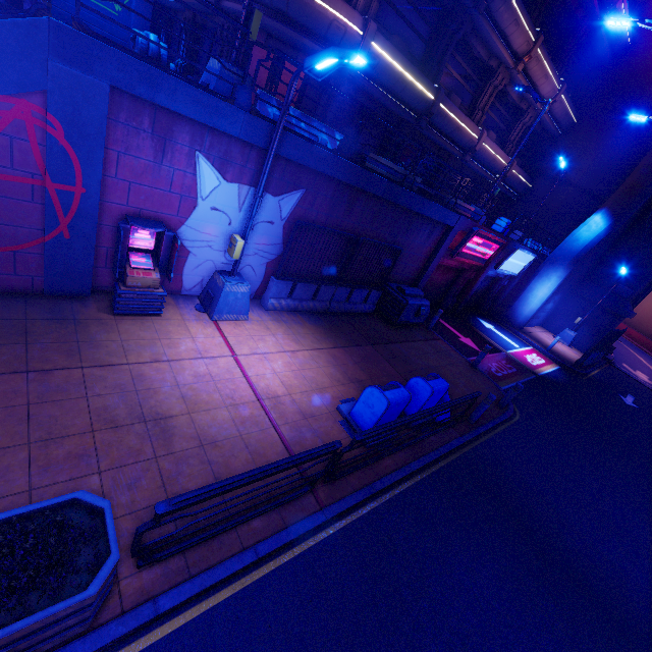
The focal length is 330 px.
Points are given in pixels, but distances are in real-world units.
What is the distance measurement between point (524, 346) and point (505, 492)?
14.2 m

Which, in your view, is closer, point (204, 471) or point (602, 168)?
point (204, 471)

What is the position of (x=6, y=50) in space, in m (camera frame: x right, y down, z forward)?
(-4.48, -3.86, 4.57)

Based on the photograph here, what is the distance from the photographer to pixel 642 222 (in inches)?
873

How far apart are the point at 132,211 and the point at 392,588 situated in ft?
27.6

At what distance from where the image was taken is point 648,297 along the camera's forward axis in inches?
1852

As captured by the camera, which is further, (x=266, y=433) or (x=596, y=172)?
(x=596, y=172)

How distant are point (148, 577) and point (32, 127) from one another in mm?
6740

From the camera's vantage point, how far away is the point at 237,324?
8.69 meters

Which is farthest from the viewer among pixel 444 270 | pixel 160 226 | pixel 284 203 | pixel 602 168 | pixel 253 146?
pixel 602 168

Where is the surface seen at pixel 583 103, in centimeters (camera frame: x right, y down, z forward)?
(1825, -1579, 2312)

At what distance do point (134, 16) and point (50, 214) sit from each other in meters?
19.9

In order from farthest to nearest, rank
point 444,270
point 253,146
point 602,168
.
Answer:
point 602,168 → point 444,270 → point 253,146

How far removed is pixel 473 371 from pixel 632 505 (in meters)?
5.80

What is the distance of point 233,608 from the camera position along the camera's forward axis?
13.1 feet

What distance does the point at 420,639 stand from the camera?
455 cm

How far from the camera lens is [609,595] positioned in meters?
6.59

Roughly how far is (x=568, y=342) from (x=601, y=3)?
2017cm

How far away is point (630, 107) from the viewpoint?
70.0 feet

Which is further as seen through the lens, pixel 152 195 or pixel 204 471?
pixel 152 195

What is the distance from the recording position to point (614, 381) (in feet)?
71.9

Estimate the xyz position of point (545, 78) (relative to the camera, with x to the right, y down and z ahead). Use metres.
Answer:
(12.70, -14.29, 18.86)

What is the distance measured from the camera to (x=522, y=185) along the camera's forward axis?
80.9ft
